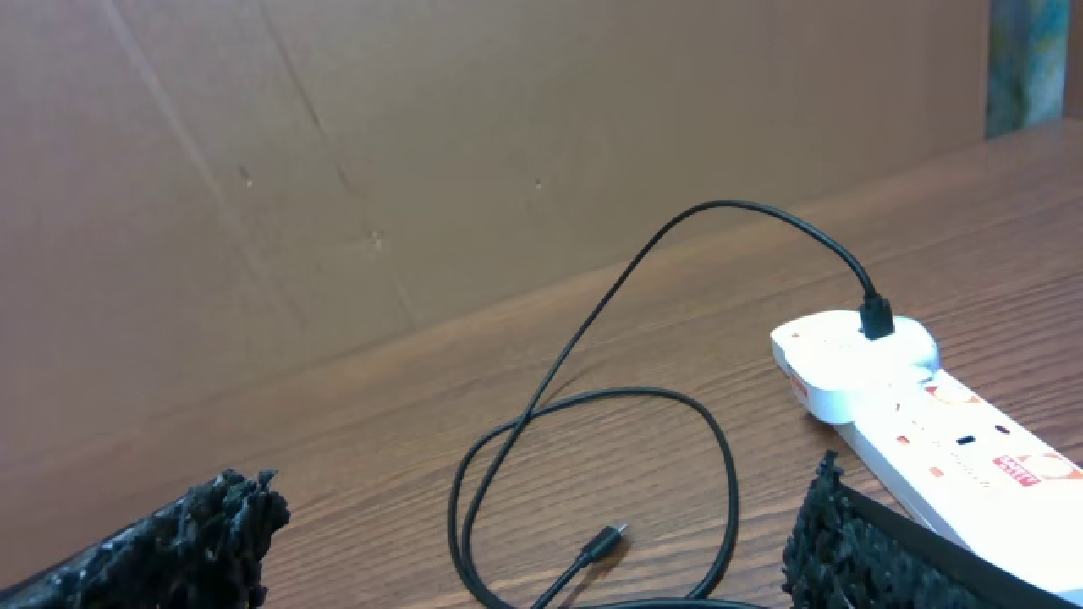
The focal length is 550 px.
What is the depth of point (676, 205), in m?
0.610
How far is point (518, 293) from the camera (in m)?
0.647
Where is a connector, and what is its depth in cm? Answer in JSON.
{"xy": [877, 318], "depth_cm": 28.8}
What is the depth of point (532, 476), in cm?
37.3
